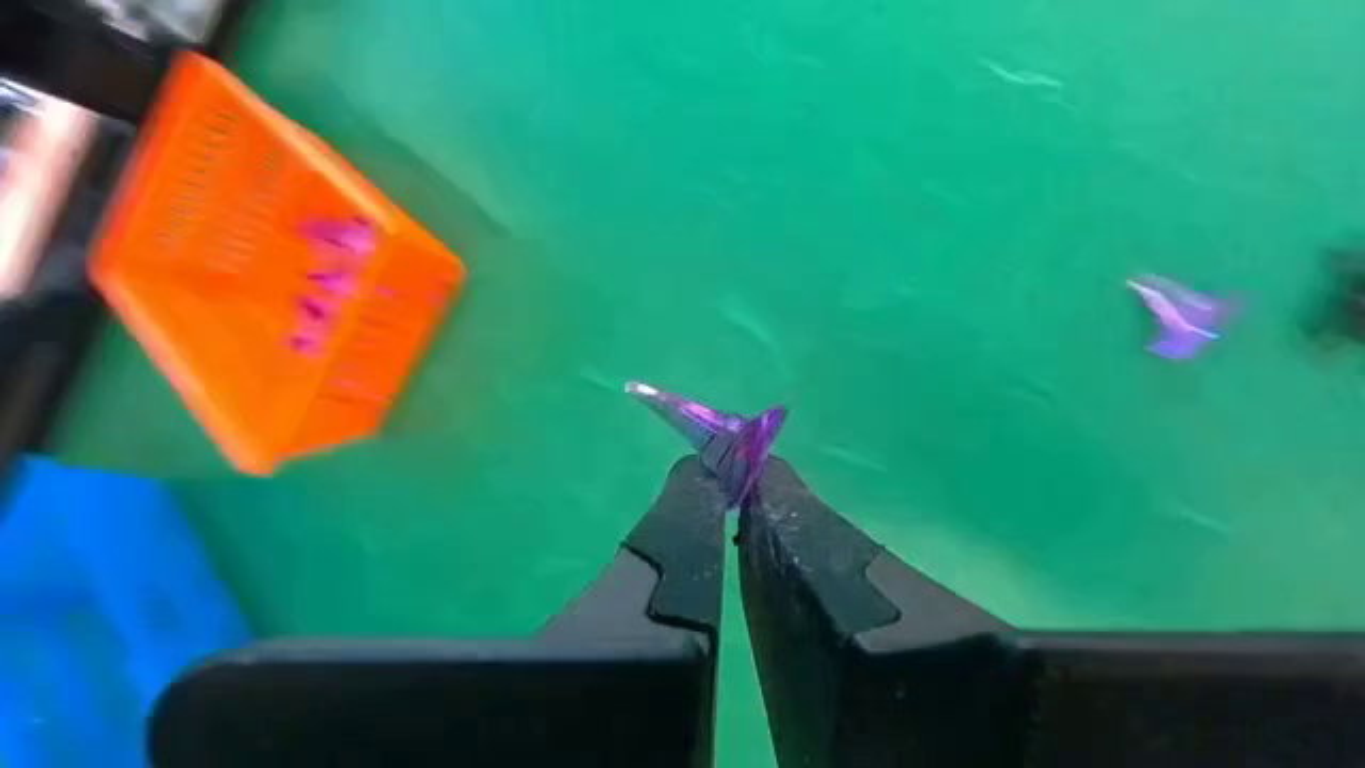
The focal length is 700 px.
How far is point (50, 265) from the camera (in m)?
0.387
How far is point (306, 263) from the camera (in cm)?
33.2
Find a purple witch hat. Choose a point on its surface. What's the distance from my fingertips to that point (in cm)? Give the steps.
Where the fingertips would meet: at (746, 499), depth ≈ 10.9 cm
Purple witch hat: at (1191, 312), depth ≈ 18.5 cm
Forward = object depth − fingertip depth = 18.5 − 10.9 = 7.6 cm
Right of the fingertips ≈ 12.7 cm
Down from the fingertips ≈ -3.7 cm
Total distance = √(forward² + right² + down²) = √(7.6² + 12.7² + (-3.7)²) = 15.3 cm
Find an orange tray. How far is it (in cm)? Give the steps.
Location: (278, 284)
Edges: (127, 174), (391, 400)
Size in the image = √((391 − 127)² + (400 − 174)²) = 348 px
Actual size ≈ 15.4 cm
Depth = focal length × actual size ÷ size in the image = 700 × 15.4 ÷ 348 = 31.0 cm
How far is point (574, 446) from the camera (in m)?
0.266
